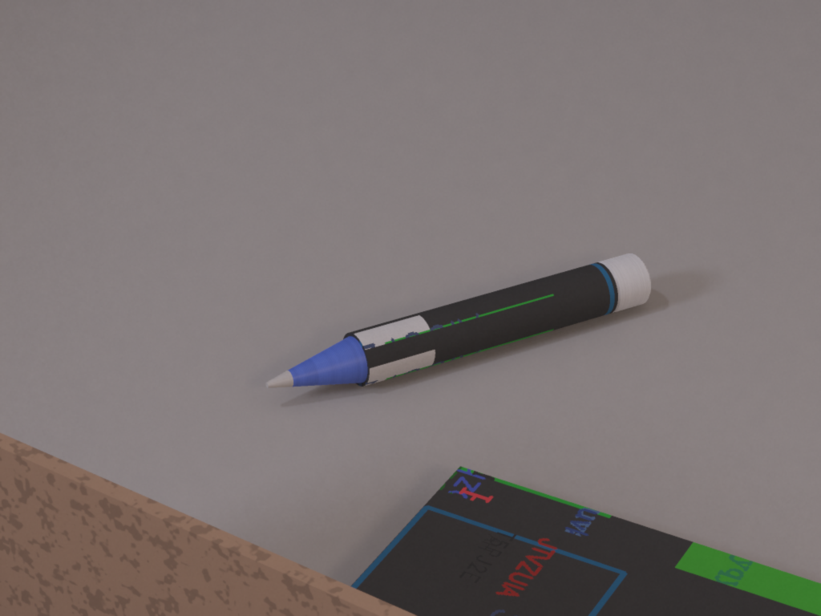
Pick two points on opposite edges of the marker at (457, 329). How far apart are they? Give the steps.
Real size ≈ 1.8 cm
Endpoints: (450, 304), (465, 356)
Size in the image = √((465 - 450)² + (356 - 304)²) = 54 px
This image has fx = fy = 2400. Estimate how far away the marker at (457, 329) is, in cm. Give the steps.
Depth = focal length · real size / size in the image = 2400 · 1.8 / 54 = 80.0 cm
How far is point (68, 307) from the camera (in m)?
0.817
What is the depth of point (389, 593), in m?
0.667
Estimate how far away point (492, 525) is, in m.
0.696
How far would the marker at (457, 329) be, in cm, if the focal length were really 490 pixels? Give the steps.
Depth = focal length · real size / size in the image = 490 · 1.8 / 54 = 16.3 cm
